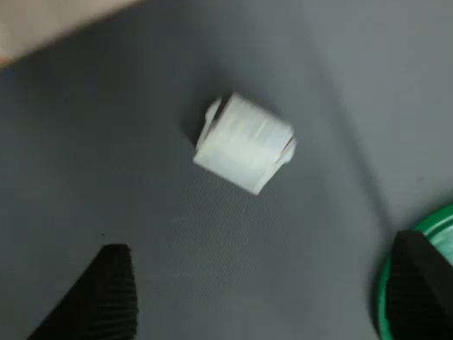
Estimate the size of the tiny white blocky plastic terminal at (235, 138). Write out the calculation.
True size ≈ 3.0 cm
Opposite edges: (202, 121), (284, 164)
Size in the image = √((284 - 202)² + (164 - 121)²) = 93 px
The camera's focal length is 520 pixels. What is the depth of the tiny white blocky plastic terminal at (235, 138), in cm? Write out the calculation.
Depth = focal length × true size / size in the image = 520 × 3.0 / 93 = 16.8 cm
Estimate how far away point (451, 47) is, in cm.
17.1
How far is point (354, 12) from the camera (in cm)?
16.8
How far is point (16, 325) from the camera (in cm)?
20.2
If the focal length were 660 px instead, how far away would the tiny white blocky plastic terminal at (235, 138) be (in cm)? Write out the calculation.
Depth = focal length × true size / size in the image = 660 × 3.0 / 93 = 21.3 cm
